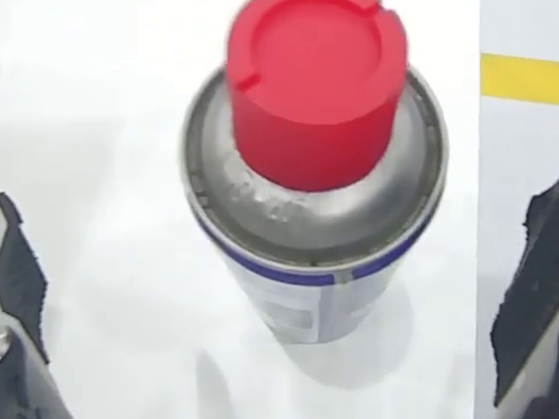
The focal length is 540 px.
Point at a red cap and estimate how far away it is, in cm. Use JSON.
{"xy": [315, 47], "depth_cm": 10.0}
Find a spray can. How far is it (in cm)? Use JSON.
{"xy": [315, 146], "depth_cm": 10.0}
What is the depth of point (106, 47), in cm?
32.6
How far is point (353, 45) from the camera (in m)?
0.100
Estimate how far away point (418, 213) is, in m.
0.124
